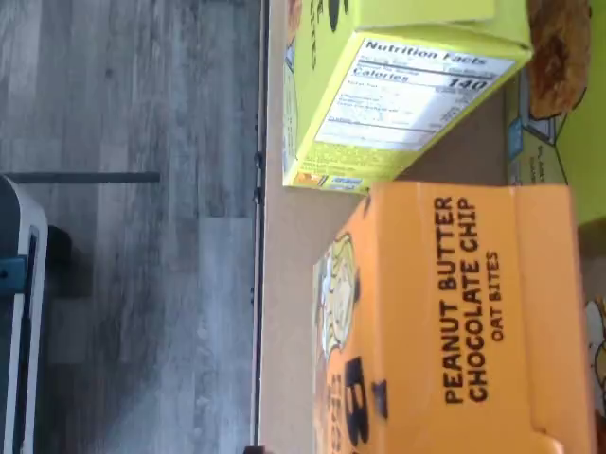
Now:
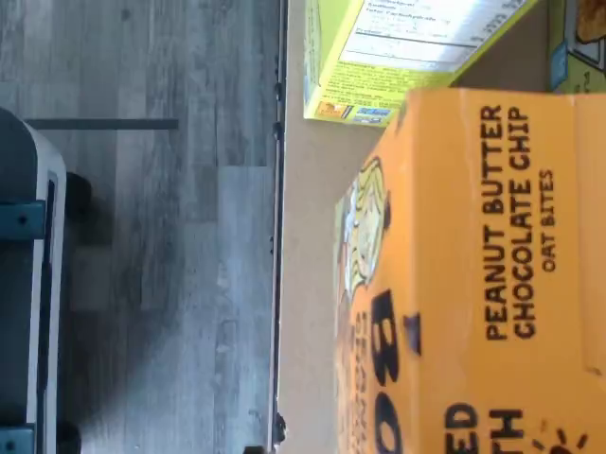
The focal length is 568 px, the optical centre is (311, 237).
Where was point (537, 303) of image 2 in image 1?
[488, 369]
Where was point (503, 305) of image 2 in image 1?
[458, 371]
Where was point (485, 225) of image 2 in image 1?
[441, 300]
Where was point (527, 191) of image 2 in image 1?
[476, 270]
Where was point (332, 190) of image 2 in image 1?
[310, 252]
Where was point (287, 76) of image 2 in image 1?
[267, 146]
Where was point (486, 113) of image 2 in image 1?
[439, 204]
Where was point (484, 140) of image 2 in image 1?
[438, 226]
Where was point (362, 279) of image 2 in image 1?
[336, 343]
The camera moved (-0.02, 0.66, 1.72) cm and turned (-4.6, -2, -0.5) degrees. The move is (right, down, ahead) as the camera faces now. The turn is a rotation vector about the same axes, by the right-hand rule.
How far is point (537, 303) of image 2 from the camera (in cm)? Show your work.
Match in image 1: (488, 369)
Lens distortion: small
With the camera's turn undone = (488, 369) rotated by (4.6, 2, 0.5) degrees = (506, 325)
Disparity in x = 506 - 537 = -31 px
Pixels from centre = 506 - 311 = 195 px
Depth = (focal length × move right - pixels from centre × move ahead) / disparity = (568 × (-0.02) - 195 × 1.72) / (-31) = (-11.36 - 335.4) / (-31) = -346.76 / (-31) = 11.2 cm
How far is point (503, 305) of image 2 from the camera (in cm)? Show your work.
Match in image 1: (458, 371)
Lens distortion: small
With the camera's turn undone = (458, 371) rotated by (4.6, 2, 0.5) degrees = (476, 326)
Disparity in x = 476 - 503 = -27 px
Pixels from centre = 476 - 311 = 165 px
Depth = (focal length × move right - pixels from centre × move ahead) / disparity = (568 × (-0.02) - 165 × 1.72) / (-27) = (-11.36 - 283.8) / (-27) = -295.16 / (-27) = 10.9 cm
